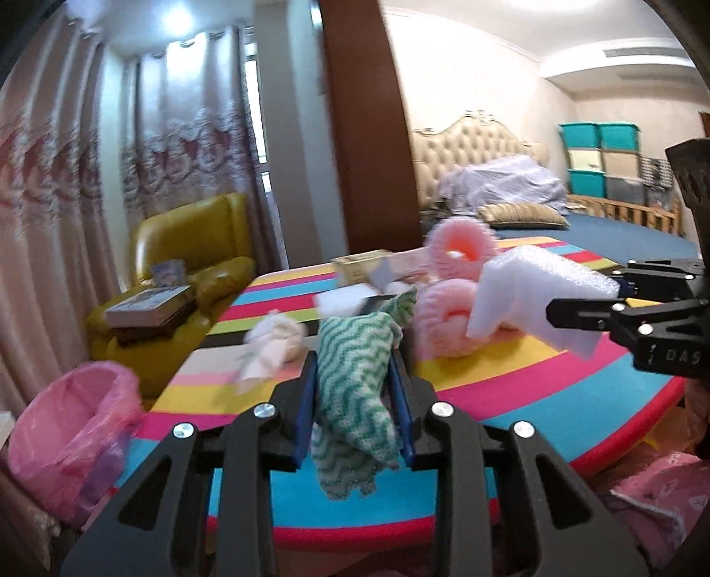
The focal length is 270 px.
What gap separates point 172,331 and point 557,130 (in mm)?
4140

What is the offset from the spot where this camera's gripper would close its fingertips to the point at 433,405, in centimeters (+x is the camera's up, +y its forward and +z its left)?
(0.0, -5.2, -2.5)

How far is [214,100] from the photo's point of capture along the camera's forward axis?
135.9 cm

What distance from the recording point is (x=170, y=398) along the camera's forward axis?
23.0 centimetres

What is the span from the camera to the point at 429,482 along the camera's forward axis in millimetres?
129

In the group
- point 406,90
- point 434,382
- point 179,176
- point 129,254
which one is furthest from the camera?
point 406,90

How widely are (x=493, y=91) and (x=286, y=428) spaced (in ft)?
10.405

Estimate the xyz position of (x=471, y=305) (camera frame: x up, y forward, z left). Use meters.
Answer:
(-0.011, 0.225, -0.102)

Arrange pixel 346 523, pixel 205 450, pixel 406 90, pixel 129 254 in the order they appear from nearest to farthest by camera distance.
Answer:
pixel 205 450
pixel 346 523
pixel 129 254
pixel 406 90

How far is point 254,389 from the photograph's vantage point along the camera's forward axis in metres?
0.237

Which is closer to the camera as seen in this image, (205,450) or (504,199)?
(205,450)

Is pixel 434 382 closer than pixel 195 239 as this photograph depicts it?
Yes

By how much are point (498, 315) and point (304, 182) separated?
5.204ft

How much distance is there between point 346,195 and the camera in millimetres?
827

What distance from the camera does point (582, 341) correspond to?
4.41 inches

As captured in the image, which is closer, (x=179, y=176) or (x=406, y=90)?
(x=179, y=176)

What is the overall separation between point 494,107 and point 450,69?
58.9 cm

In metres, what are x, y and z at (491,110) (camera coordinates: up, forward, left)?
(1.803, 2.021, -1.362)

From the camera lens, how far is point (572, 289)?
11.4 centimetres

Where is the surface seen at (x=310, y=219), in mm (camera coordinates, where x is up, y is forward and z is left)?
(442, 1614, 270)

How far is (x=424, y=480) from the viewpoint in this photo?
0.429 ft

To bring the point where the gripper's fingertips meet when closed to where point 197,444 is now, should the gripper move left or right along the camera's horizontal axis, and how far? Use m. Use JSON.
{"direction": "left", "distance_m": 0.045}

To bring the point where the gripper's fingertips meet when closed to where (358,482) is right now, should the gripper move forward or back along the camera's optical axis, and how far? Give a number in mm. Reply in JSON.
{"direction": "back", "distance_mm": 46}

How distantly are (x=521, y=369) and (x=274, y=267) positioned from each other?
177.9 centimetres

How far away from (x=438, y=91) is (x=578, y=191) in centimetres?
214.7

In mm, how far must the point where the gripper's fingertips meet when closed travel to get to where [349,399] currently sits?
46

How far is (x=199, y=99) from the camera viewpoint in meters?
1.322
